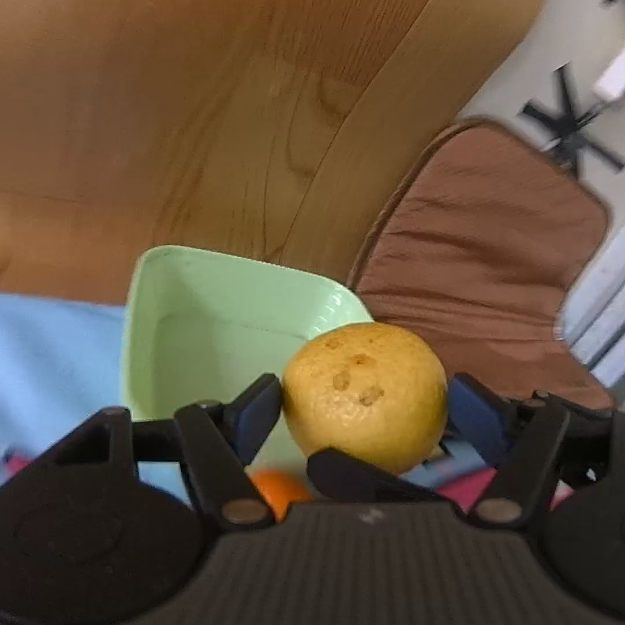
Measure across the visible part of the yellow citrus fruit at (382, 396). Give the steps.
True size ≈ 5.6 cm
Endpoints: (283, 376), (446, 410)
Size in pixels = √((446 - 283)² + (410 - 376)²) = 167 px
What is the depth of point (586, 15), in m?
0.314
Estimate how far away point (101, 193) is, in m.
0.262
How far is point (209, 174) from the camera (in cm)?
29.3
